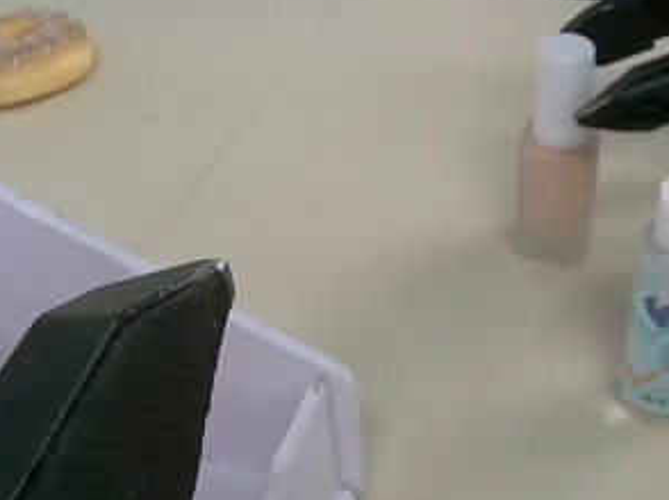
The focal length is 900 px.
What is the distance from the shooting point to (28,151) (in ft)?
1.76

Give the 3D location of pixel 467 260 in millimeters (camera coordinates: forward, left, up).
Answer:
(421, -64, -4)

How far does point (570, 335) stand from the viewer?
1.238 ft

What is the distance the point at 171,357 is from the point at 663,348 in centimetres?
26.9

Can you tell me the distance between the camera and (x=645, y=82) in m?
0.34

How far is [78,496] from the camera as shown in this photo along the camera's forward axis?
0.226ft

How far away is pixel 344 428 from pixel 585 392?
0.359 ft

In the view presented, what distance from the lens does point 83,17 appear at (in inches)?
26.56

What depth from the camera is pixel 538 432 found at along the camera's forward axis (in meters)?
0.34

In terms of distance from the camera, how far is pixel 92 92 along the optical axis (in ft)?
1.93

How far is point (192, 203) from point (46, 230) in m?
0.20

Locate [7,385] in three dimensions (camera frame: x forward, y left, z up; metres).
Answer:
(0.073, 0.025, -0.010)

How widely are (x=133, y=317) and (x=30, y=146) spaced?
19.35 inches

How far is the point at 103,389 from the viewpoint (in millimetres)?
73

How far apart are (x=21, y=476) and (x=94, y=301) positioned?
0.95 inches

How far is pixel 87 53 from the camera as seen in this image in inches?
23.26

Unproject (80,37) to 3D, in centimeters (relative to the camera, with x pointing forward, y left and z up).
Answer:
(58.9, 15.9, 13.6)
